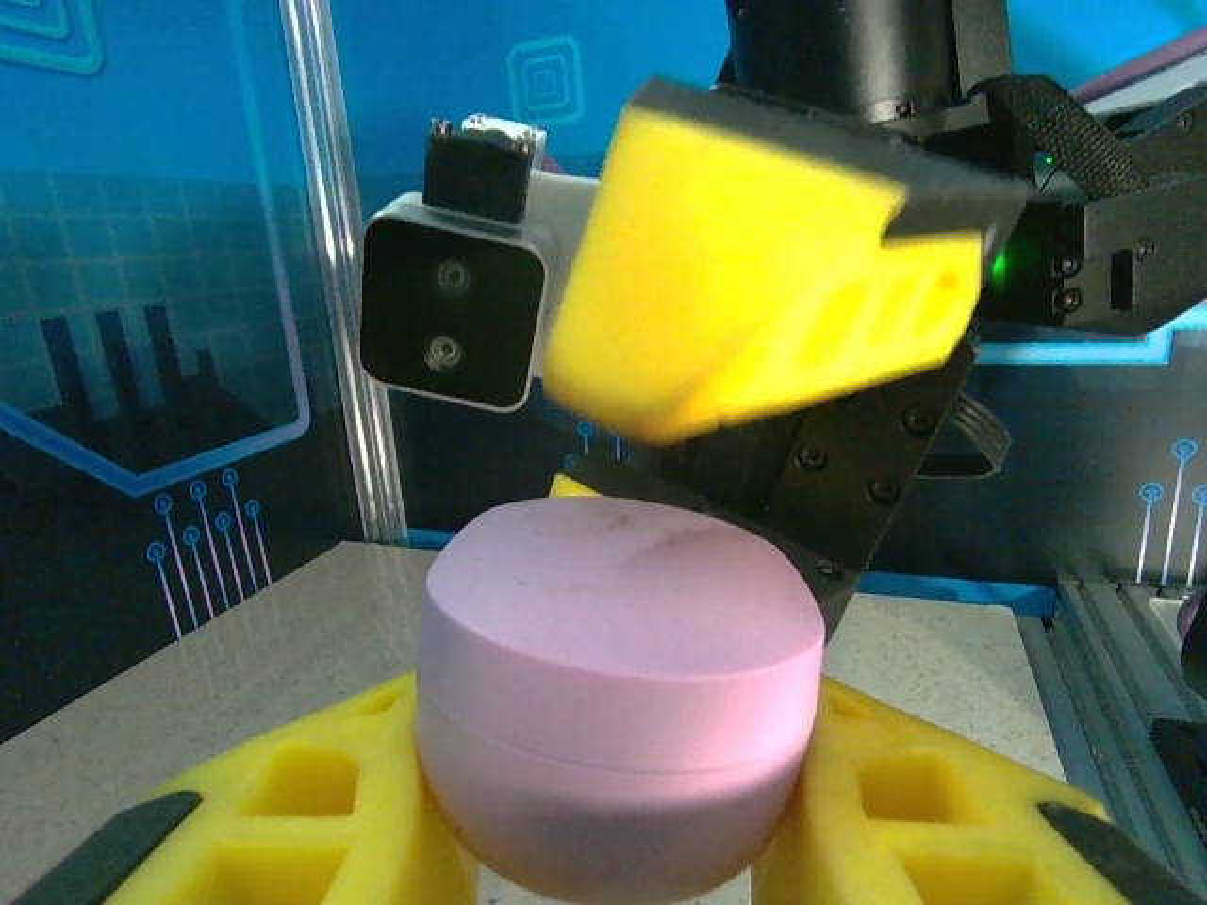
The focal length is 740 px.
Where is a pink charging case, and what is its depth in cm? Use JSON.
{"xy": [623, 649], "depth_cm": 5.8}
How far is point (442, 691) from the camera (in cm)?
6.3
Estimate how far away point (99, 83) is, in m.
0.580
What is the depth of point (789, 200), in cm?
7.3
